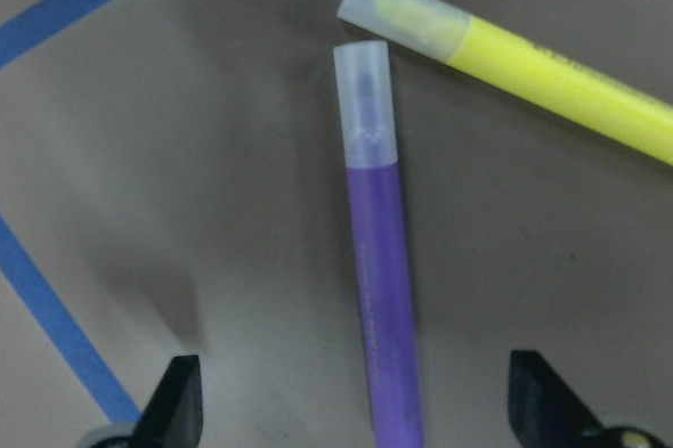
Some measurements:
Question: So is the yellow pen at (537, 72) left of the fingers, or right of them?
Answer: right

Question: In a straight line, how far is the purple pen at (382, 278) from the fingertips?
Answer: 28 mm

Question: Depth to the yellow pen at (537, 72), please.
Answer: 150 mm

